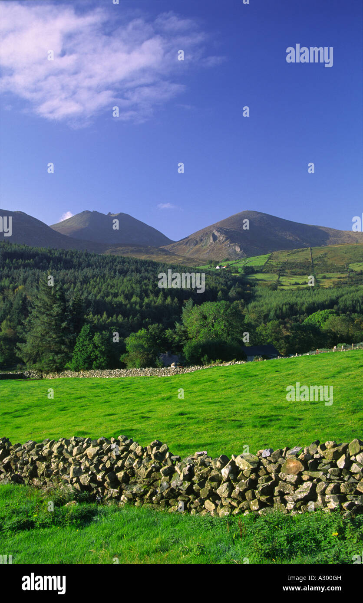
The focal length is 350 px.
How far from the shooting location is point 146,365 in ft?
173

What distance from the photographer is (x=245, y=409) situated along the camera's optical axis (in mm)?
14984

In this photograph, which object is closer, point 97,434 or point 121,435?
point 121,435

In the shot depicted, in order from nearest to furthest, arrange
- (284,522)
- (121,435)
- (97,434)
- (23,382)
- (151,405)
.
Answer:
1. (284,522)
2. (121,435)
3. (97,434)
4. (151,405)
5. (23,382)

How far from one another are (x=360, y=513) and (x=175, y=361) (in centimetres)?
6073

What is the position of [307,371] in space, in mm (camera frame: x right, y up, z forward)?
(7707, -4311, 21656)

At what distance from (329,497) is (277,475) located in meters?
1.07

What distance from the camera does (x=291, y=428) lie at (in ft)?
37.6

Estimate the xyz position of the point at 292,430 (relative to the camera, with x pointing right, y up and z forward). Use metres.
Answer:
(3.51, -4.07, 11.20)

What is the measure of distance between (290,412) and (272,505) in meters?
6.98

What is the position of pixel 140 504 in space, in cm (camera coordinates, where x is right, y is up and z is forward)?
(-94, -473, 823)

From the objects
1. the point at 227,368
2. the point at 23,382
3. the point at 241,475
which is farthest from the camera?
the point at 23,382

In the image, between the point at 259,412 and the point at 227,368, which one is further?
the point at 227,368

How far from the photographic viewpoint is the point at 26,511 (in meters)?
7.91

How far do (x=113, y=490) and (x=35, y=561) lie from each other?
2.92m

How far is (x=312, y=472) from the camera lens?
7.01 meters

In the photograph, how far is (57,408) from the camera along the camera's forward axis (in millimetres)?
23047

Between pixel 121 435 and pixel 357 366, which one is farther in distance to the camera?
pixel 357 366

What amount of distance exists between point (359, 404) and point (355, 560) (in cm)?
881

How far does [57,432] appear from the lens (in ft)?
51.6

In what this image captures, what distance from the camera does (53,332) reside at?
65.8m

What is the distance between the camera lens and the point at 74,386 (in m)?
32.4

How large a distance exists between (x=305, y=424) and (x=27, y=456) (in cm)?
900
